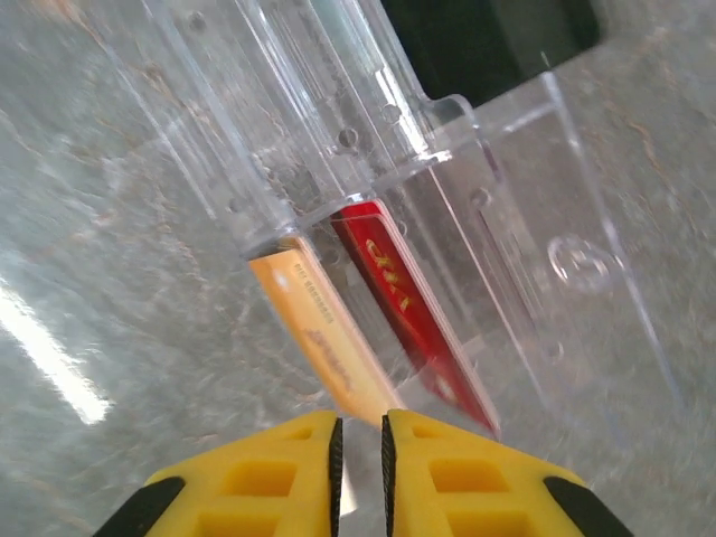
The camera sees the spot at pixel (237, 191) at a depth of 190 mm.
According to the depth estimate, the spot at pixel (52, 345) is 187 mm from the camera.
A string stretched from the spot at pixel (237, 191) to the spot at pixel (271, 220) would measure 19 mm.
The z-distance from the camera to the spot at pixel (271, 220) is 195 mm.
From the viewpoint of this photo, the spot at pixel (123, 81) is 176 mm away.
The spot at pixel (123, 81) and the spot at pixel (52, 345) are 116 mm apart.
